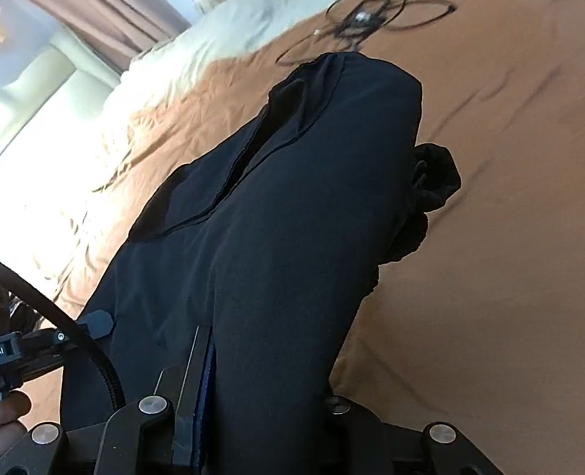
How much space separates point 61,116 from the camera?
141.6 centimetres

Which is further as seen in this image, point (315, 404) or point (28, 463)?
point (315, 404)

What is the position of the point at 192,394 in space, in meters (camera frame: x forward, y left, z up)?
(0.080, 0.023, -0.038)

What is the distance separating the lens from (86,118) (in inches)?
59.75

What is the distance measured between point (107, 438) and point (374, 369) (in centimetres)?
22.8

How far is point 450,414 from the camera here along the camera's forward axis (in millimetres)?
205

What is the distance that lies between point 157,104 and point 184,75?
122mm

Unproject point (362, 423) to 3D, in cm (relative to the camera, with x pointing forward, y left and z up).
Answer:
(7.3, -1.7, -4.2)

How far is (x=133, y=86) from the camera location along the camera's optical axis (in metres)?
1.25

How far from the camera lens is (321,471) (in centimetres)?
7.1

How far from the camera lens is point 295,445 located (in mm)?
75

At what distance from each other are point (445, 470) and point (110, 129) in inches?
53.16

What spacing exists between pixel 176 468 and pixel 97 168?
1201 millimetres

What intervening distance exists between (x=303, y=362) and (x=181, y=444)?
0.123ft

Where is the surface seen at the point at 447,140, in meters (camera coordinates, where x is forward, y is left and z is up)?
(0.354, -0.168, 0.102)

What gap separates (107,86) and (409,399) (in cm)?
196.1

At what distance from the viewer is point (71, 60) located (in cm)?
146.0

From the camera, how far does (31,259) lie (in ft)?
2.90

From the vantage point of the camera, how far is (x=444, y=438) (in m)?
0.07
